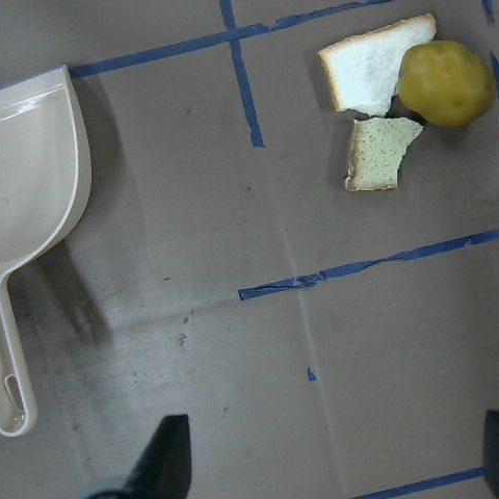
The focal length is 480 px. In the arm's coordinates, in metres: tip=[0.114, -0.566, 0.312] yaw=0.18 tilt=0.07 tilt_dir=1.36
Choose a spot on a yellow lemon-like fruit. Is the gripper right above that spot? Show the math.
Yellow lemon-like fruit: pixel (444, 83)
Going straight down, the gripper lands at: (303, 294)
Error right in the image ~ 0.120 m
Error up in the image ~ 0.184 m
Image right, in the arm's axes = (cos(yaw), sin(yaw)) = (cos(0.18), sin(0.18)) = (0.984, 0.179)
Image up, in the arm's axes = (-sin(yaw), cos(yaw)) = (-0.179, 0.984)
Move = error right * image right + error up * image up = 0.120 * (0.984, 0.179) + 0.184 * (-0.179, 0.984) = (0.085, 0.203) m
Goal = tip + move = (0.114, -0.566) + (0.085, 0.203) = (0.199, -0.363) m
Distance to move = sqrt(0.085**2 + 0.203**2) = 0.220 m
Lined up (within 0.02 m)? 0.220 >= 0.02, so no
